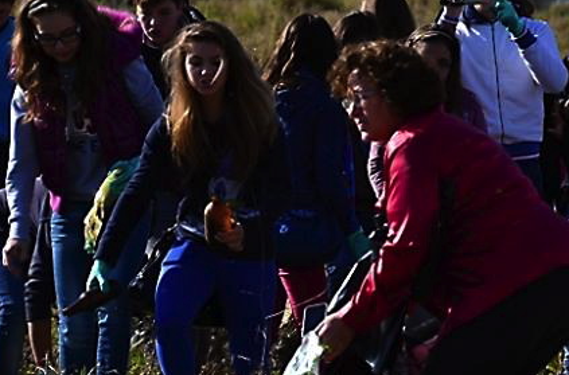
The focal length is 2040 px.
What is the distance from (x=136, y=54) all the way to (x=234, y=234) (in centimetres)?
112

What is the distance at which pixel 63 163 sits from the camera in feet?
26.8

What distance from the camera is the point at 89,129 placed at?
8132 millimetres

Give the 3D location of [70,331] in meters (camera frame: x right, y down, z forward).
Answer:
(-0.87, 0.59, 8.37)

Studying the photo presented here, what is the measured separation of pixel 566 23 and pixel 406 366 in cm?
2640

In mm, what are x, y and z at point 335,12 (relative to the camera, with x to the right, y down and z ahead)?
(800, -2733, 32018)

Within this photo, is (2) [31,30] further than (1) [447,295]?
Yes

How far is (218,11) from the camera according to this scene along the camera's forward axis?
3077 centimetres

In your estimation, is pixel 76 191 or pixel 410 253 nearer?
pixel 410 253

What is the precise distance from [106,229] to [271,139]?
697mm

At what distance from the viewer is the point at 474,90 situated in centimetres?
867

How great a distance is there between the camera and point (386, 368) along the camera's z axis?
19.7ft

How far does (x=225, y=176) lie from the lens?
7522 millimetres

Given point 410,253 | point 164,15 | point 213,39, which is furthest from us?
point 164,15

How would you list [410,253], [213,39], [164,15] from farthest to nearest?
[164,15] > [213,39] > [410,253]

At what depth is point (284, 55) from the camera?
787cm

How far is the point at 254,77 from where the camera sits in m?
7.43

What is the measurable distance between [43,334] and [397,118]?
3.24m

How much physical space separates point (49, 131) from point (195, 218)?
34.7 inches

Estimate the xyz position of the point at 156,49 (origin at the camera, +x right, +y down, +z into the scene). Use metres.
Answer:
(-0.55, -0.59, 8.81)

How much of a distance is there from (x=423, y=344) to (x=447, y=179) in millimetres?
510

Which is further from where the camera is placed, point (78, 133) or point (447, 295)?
point (78, 133)

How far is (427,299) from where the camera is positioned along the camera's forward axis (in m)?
5.89
